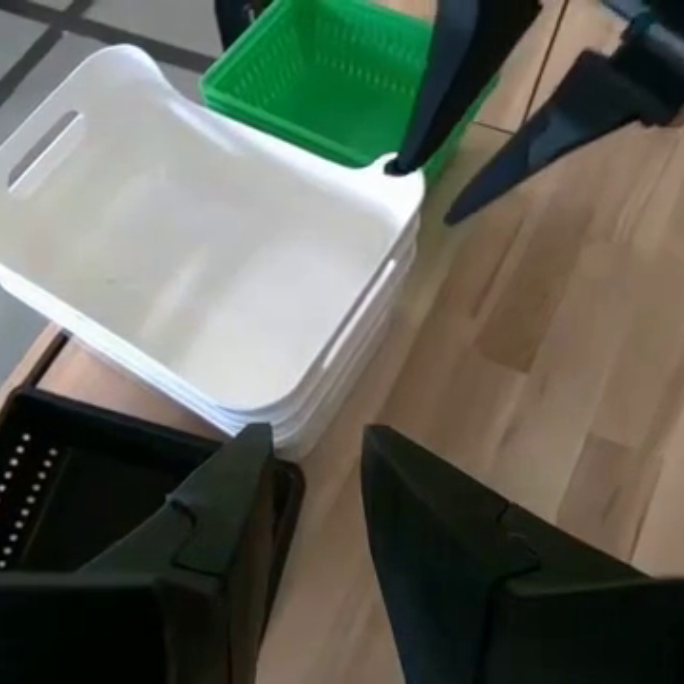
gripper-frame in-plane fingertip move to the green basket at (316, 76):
Right 2.3 cm, up 9.2 cm.
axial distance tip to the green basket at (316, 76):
43.3 cm.
